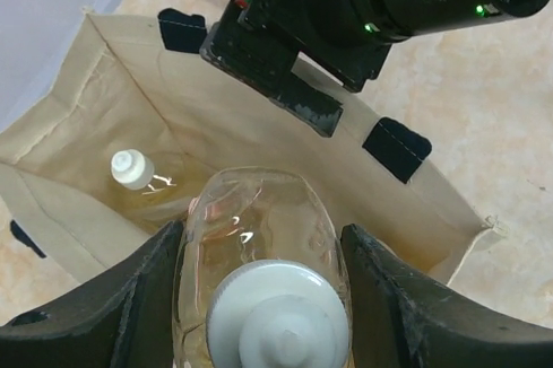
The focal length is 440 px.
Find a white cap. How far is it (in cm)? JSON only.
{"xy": [278, 331], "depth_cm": 9.8}
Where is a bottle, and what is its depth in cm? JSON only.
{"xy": [261, 310], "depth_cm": 10.1}
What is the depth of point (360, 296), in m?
0.12
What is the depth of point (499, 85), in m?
0.52
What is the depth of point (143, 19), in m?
0.33
